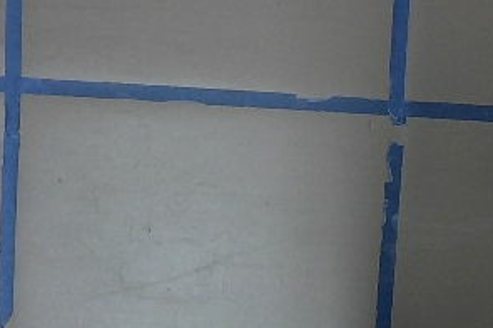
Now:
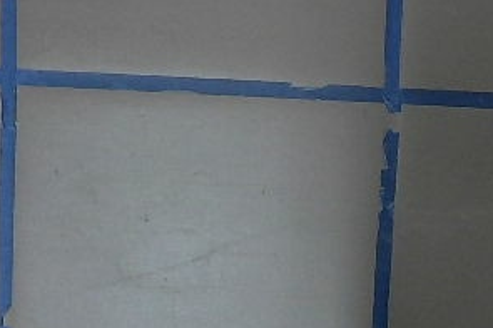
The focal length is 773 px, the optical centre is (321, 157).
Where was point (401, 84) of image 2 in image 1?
[406, 97]
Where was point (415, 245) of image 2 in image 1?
[418, 257]
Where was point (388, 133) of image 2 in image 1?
[392, 145]
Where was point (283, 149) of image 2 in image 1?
[287, 161]
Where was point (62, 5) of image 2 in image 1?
[67, 14]
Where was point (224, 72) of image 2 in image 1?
[229, 83]
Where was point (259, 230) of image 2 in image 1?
[262, 241]
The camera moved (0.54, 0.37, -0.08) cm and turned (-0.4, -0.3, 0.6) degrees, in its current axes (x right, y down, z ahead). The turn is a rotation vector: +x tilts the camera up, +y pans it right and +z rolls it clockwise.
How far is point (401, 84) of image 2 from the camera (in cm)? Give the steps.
Same point in image 1: (406, 97)
Lens distortion: small
Without the rotation = (406, 97) rotated by (0.4, 0.3, -0.6) degrees = (409, 91)
Disparity in x = 409 - 401 = 8 px, too small to triangulate
Estimated depth: about 48.1 cm
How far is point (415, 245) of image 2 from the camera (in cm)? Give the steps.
Same point in image 1: (418, 257)
Lens distortion: small
Without the rotation = (418, 257) rotated by (0.4, 0.3, -0.6) degrees = (423, 251)
Disparity in x = 423 - 415 = 8 px, too small to triangulate
Estimated depth: about 49.1 cm
